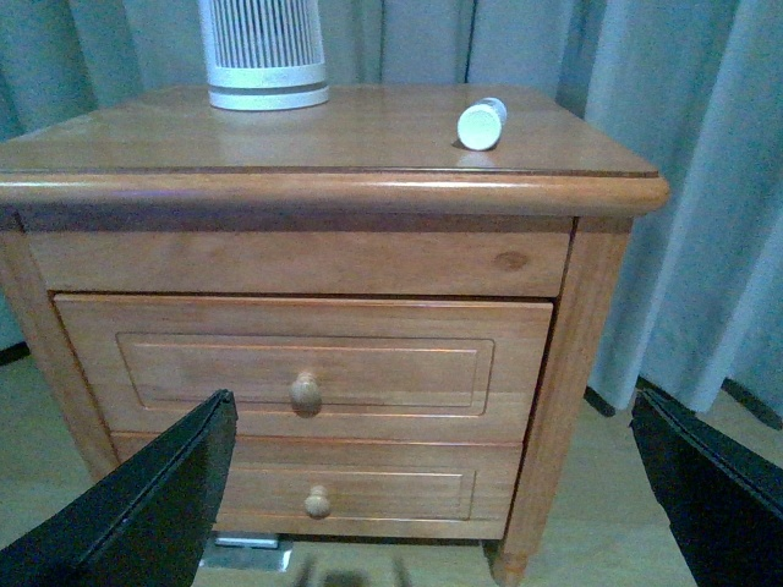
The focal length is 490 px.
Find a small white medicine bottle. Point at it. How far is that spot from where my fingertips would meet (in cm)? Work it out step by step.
Where the fingertips would meet: pixel (430, 408), depth ~ 10.0 cm
Small white medicine bottle: pixel (480, 124), depth ~ 33.3 cm
Ahead = object depth - fingertip depth = 33.3 - 10.0 = 23.3 cm
Right of the fingertips ~ 5.3 cm
Down from the fingertips ~ -14.3 cm
Total distance = sqrt(ahead**2 + right**2 + down**2) = sqrt(23.3**2 + 5.3**2 + (-14.3)**2) = 27.8 cm
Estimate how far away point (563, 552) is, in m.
0.630
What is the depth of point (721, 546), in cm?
7.8
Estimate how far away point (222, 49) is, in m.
0.484
